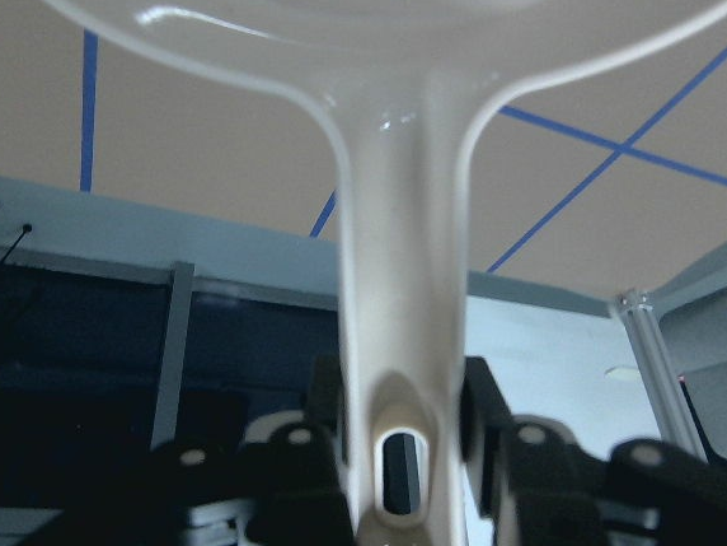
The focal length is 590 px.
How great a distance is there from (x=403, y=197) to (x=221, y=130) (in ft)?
1.281

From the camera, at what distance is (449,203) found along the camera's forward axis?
0.493 ft

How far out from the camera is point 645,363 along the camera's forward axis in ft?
2.772

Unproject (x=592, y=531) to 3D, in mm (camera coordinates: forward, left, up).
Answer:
(81, -31, -35)

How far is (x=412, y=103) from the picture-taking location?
0.151m

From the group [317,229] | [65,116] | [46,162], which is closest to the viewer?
[65,116]

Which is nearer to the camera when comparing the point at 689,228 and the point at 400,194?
the point at 400,194

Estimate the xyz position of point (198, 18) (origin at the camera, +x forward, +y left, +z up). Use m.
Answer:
(0.156, 0.044, 0.068)

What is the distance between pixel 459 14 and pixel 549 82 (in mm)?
34

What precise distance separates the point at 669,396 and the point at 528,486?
0.839 meters

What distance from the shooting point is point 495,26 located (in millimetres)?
162

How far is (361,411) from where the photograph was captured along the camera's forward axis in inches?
5.80

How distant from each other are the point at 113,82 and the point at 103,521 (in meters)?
0.441

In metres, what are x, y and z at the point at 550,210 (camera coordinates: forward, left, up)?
(0.621, -0.197, 0.066)

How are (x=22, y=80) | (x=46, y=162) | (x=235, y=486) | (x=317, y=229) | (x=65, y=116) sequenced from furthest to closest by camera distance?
(x=317, y=229), (x=46, y=162), (x=65, y=116), (x=22, y=80), (x=235, y=486)

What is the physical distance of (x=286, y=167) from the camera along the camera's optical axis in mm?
542

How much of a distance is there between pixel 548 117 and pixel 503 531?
475 millimetres

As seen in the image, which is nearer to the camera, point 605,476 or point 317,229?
point 605,476

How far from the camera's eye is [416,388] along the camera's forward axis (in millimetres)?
147

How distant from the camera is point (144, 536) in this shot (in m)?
0.087

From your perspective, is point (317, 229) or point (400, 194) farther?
point (317, 229)

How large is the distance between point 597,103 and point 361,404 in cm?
44.9

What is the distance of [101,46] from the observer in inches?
16.95
